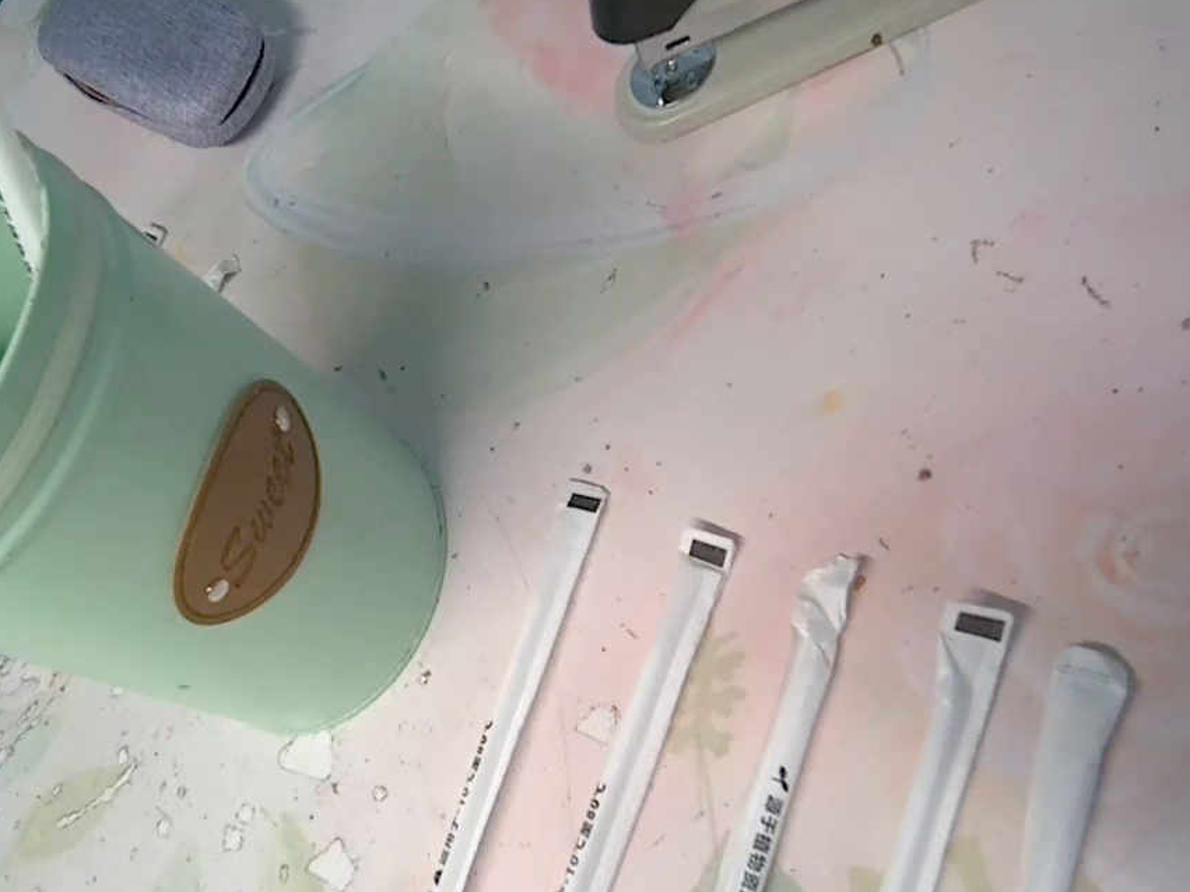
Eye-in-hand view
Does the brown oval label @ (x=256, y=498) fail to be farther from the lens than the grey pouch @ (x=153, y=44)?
yes

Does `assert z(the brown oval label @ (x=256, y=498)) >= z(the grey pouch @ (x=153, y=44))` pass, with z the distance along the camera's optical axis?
no

